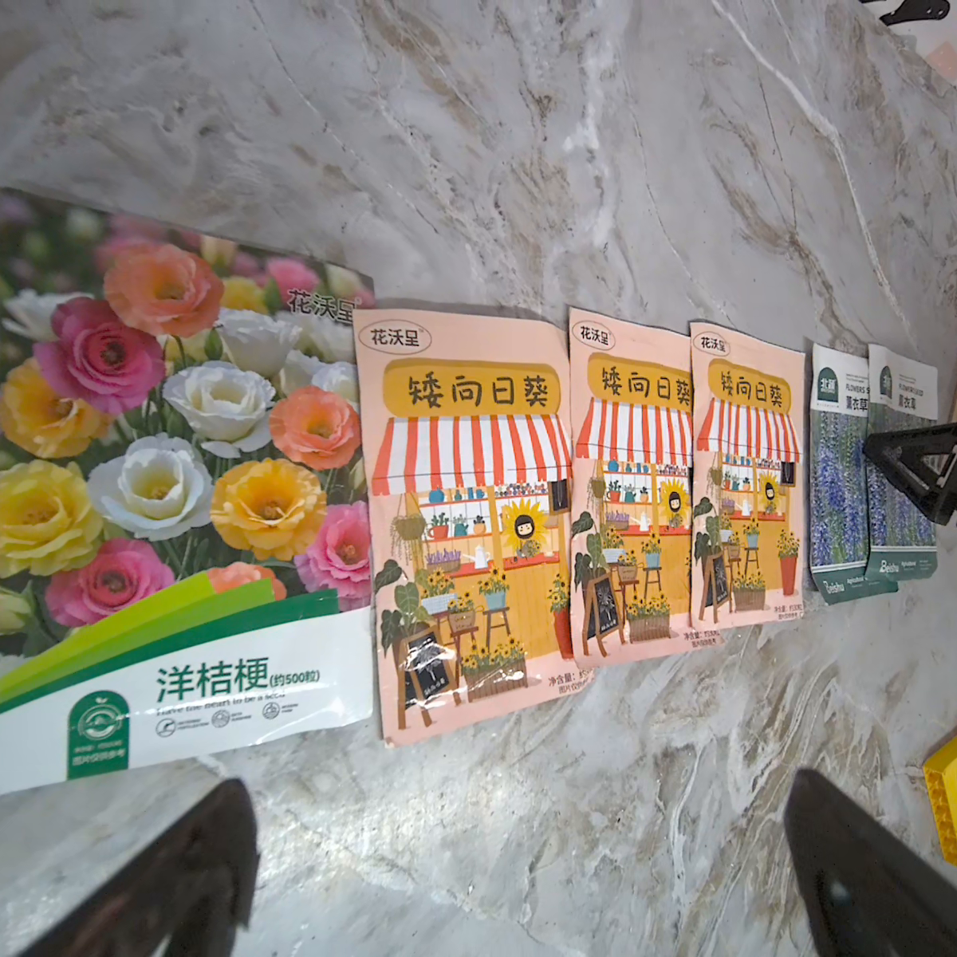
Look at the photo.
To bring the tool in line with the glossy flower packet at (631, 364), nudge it right.
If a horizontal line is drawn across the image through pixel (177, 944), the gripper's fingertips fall above it.
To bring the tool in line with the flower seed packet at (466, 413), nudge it left.
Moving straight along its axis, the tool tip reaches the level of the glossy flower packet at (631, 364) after 233 millimetres.
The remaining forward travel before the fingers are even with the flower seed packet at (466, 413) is 171 millimetres.
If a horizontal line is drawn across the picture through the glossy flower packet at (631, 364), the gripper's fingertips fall below it.
